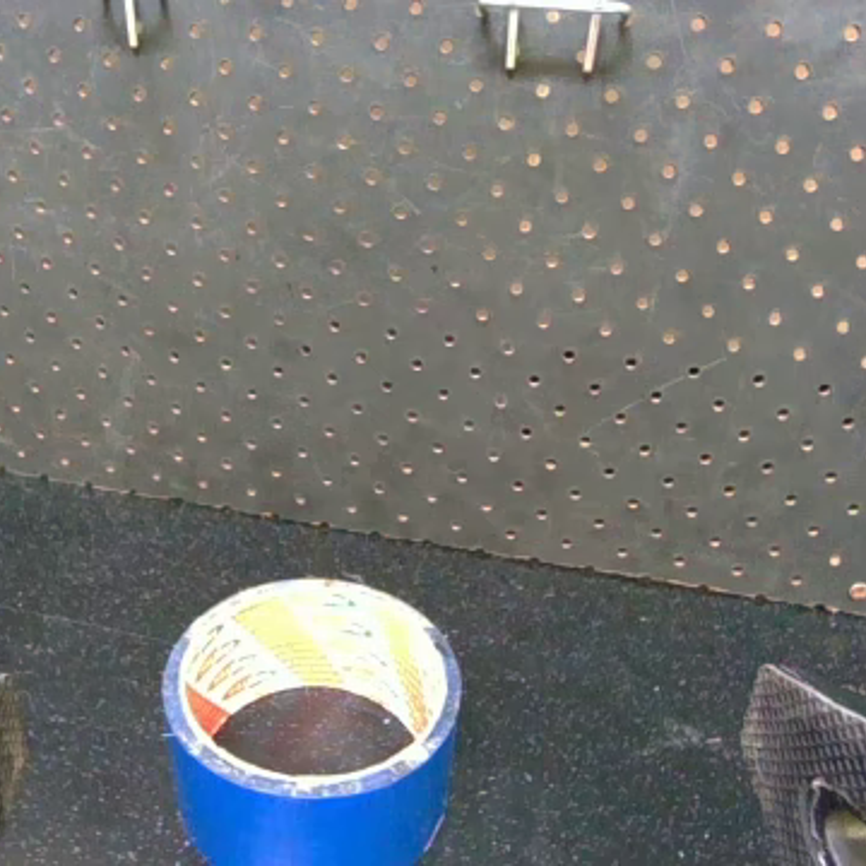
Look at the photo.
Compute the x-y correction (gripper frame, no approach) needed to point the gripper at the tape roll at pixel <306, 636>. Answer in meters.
0.031 meters left, 0.123 meters down.
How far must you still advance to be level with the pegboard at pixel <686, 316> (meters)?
Approximately 0.231 meters.
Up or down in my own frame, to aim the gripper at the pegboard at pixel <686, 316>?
Down.
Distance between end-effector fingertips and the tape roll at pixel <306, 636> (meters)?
Approximately 0.191 meters.
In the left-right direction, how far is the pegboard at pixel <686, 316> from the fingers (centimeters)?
11.7 centimeters right.
